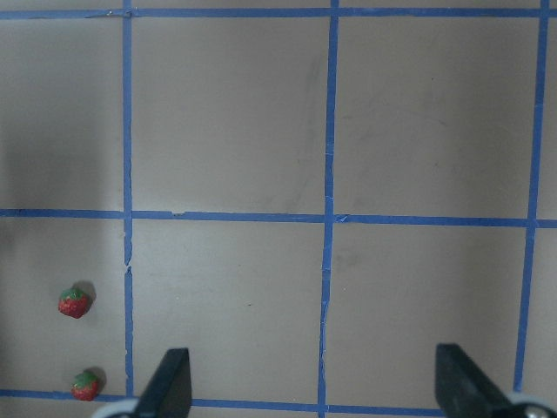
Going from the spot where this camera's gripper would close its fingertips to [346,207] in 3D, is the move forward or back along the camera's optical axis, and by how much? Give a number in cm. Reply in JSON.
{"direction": "forward", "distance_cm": 31.8}

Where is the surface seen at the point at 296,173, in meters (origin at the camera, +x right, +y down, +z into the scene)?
(0.020, -0.043, 0.477)

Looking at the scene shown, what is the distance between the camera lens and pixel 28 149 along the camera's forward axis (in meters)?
0.489

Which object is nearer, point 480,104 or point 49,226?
point 480,104

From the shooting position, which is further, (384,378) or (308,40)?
(384,378)

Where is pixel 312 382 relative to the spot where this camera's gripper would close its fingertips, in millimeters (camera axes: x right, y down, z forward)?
(29, 155, 338)

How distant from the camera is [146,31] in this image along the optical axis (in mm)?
470

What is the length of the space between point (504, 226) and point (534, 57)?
195 mm

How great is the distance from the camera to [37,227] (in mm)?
497

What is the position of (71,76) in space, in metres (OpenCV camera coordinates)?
(-0.247, -0.159, 0.479)

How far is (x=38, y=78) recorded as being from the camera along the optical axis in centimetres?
48.1

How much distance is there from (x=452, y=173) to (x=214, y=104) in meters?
0.290

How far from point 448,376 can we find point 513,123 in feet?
1.372

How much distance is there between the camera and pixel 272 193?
0.480 meters

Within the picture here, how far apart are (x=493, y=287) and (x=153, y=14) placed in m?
0.513

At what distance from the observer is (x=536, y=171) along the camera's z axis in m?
0.464

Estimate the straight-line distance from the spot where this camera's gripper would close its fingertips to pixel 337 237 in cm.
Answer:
32.7

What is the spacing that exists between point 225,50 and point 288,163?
0.149 m

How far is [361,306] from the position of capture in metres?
0.488

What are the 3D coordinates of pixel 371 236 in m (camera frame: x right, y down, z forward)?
(0.109, 0.031, 0.480)

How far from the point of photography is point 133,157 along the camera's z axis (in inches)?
19.06

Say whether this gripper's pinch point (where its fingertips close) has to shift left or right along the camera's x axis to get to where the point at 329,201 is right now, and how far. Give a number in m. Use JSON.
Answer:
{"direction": "right", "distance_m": 0.047}

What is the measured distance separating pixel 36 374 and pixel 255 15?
0.520 meters

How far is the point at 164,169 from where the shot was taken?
1.587 ft
